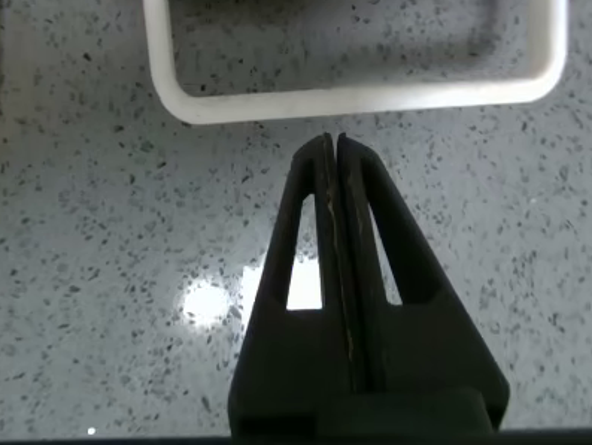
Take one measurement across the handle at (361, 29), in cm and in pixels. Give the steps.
Actual size: about 14.7 cm
Edges: (148, 37), (566, 22)
Size in the image = sqrt((566 - 148)^2 + (37 - 22)^2) = 418 px
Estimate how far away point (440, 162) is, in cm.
22.0
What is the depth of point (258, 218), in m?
0.21
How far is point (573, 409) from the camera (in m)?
0.25
